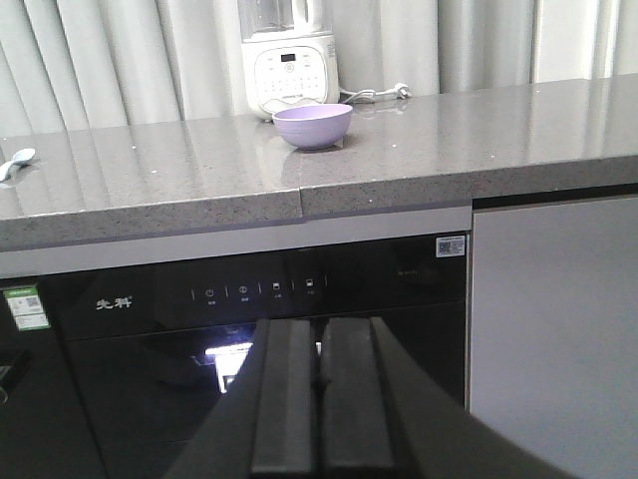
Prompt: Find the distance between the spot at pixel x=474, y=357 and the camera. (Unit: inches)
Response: 29.5 in

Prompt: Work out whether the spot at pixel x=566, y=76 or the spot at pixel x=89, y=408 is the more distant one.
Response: the spot at pixel x=566, y=76

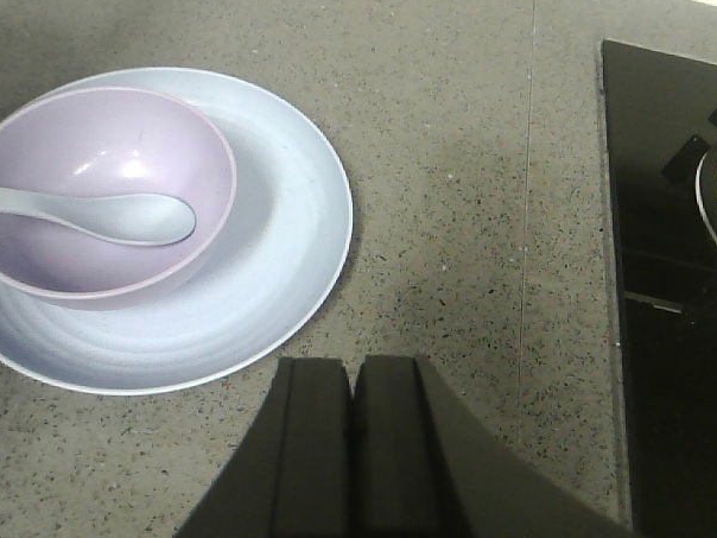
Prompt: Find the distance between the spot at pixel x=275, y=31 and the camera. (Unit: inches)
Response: 18.3 in

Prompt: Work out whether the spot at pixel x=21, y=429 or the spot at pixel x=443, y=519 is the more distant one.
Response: the spot at pixel x=21, y=429

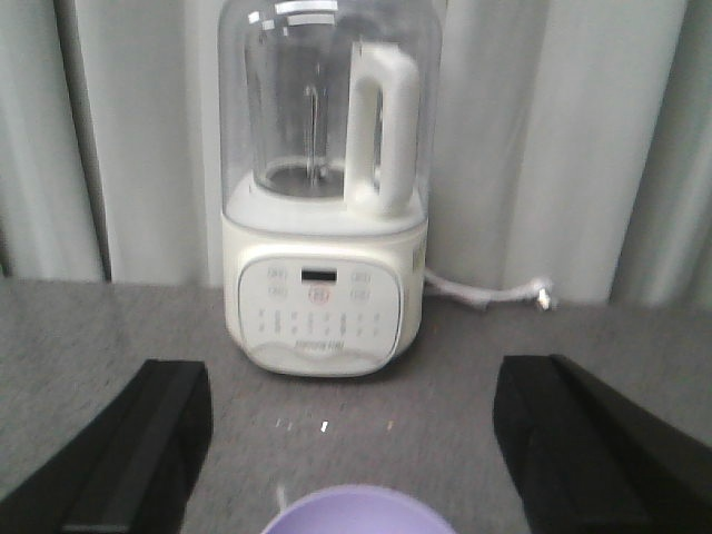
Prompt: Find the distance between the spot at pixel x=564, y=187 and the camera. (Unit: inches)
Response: 25.8 in

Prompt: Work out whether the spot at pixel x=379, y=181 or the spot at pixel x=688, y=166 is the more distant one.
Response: the spot at pixel x=688, y=166

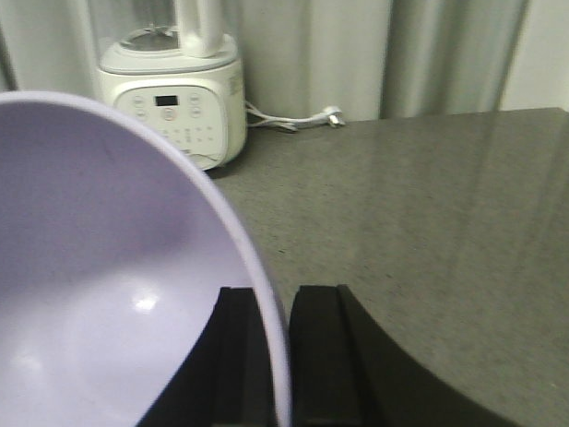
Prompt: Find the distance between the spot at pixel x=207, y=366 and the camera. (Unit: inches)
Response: 3.2 in

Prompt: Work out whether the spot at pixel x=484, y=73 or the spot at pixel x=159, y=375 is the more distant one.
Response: the spot at pixel x=484, y=73

